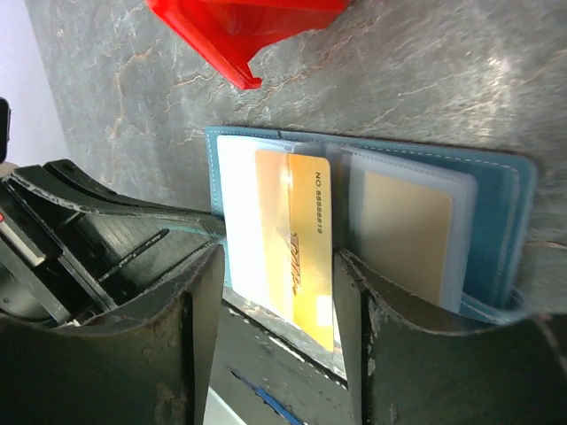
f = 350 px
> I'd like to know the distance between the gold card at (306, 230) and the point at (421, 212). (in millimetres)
50
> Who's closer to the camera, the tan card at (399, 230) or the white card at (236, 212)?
tan card
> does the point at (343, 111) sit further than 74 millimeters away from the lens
Yes.
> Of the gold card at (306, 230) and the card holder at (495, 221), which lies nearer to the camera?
card holder
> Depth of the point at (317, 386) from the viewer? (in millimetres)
208
